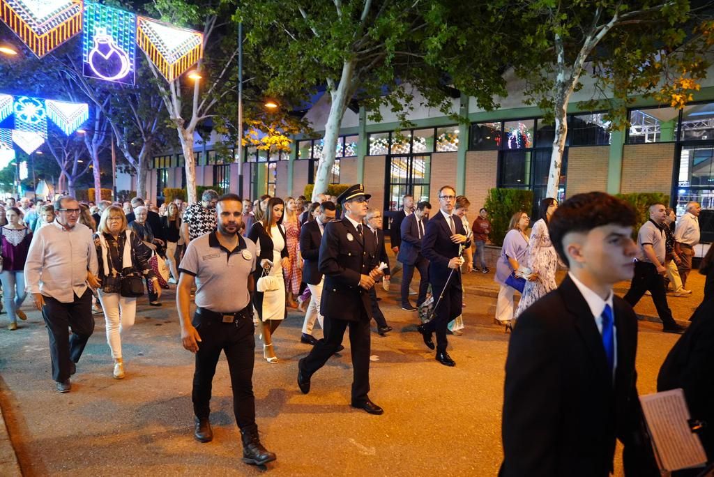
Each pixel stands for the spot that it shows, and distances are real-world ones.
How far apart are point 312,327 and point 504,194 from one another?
36.8 ft

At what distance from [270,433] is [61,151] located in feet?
171

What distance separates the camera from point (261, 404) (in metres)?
4.98

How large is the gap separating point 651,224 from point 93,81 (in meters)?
27.5

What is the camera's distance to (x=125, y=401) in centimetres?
503

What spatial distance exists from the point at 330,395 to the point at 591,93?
1612cm

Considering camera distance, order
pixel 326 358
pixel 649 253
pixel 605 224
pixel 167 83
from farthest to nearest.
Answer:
1. pixel 167 83
2. pixel 649 253
3. pixel 326 358
4. pixel 605 224

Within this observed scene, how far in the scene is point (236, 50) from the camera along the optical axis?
2092 cm

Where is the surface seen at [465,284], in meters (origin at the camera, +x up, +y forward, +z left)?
(-1.11, 12.39, -2.59)

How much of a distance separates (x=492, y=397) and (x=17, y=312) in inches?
287

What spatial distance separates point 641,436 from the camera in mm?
2055

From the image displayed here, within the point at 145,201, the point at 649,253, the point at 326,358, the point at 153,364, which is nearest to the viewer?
the point at 326,358

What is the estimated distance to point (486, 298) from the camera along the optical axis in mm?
10938

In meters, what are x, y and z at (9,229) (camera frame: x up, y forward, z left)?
(0.13, 7.76, 5.19)

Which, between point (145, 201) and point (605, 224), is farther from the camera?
point (145, 201)

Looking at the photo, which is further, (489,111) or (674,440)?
(489,111)

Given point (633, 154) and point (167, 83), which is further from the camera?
point (167, 83)

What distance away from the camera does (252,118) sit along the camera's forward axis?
22.5 m

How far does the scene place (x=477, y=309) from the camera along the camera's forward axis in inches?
385

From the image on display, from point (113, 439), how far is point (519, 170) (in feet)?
59.6

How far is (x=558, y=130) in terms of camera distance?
13148 millimetres

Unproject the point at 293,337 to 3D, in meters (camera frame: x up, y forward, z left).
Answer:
(-1.44, 7.53, 0.92)

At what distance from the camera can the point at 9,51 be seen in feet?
52.5
